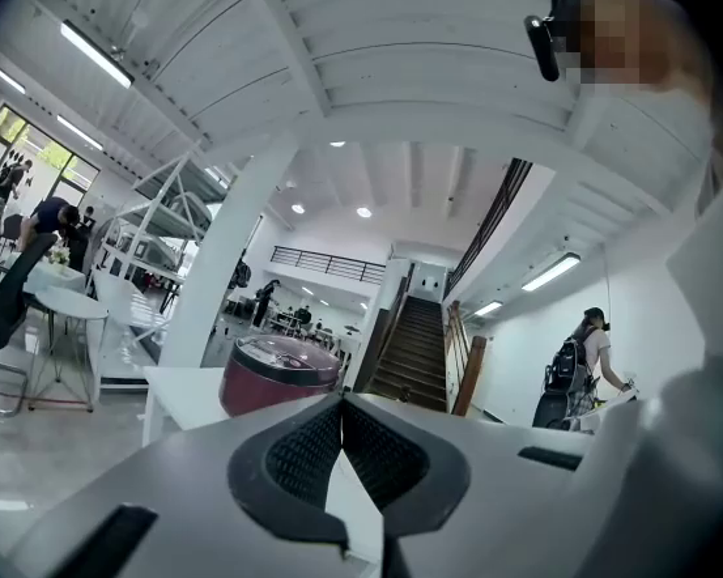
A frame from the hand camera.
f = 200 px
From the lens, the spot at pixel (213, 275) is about 4 ft away.
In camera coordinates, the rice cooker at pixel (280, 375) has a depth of 1 ft.
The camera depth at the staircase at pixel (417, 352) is 13 ft.
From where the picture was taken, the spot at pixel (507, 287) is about 12 ft away.
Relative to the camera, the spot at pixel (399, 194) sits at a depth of 23 ft.
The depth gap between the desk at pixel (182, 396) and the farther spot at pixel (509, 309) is 12 ft.
